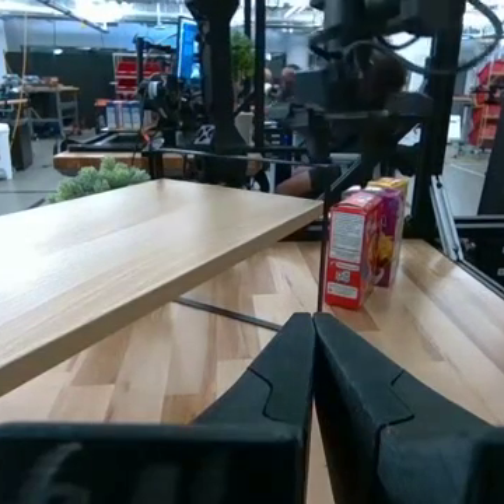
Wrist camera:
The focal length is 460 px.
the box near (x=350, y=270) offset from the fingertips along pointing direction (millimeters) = 392
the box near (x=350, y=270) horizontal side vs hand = right
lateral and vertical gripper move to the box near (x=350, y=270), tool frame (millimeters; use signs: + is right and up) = (76, -140)
